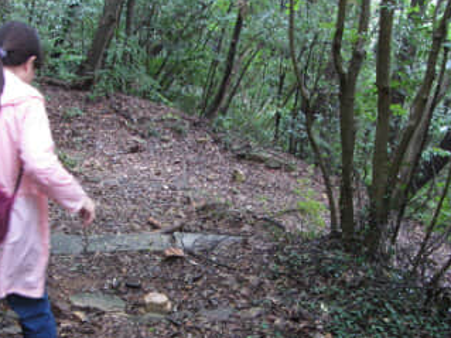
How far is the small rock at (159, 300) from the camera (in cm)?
474.2
